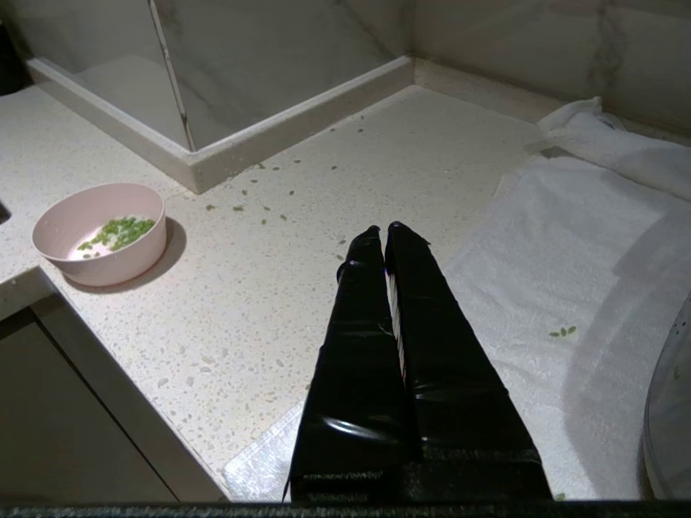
(1) For this image, determine the depth of the pale pink bowl at <98, 234>. Use a full sentence.
Solution: The camera is separated from the pale pink bowl at <98, 234> by 0.491 m.
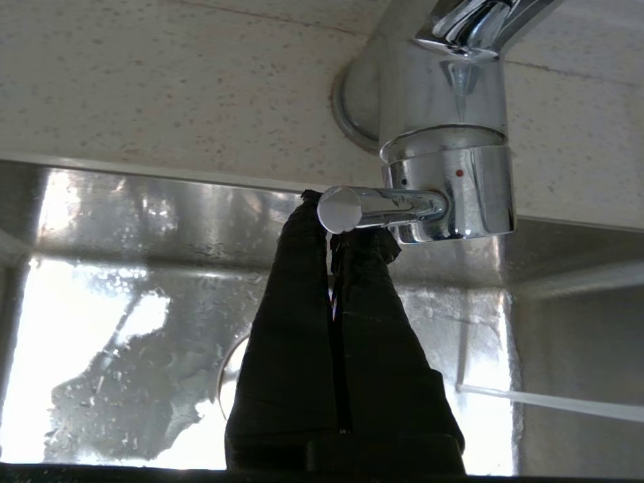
(2) For this image, determine the depth of the spot at pixel <297, 98>. Use a full sentence.
Solution: The camera is separated from the spot at pixel <297, 98> by 0.224 m.
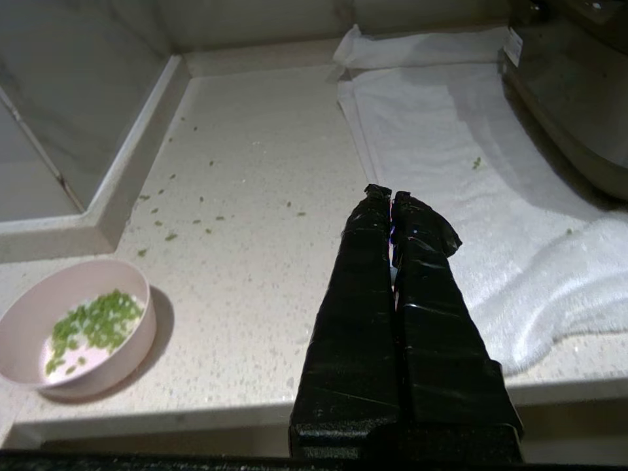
(3) For this image, determine the depth of the speckled desk at <254, 248>. Use a full sentence.
Solution: The camera is separated from the speckled desk at <254, 248> by 0.437 m.
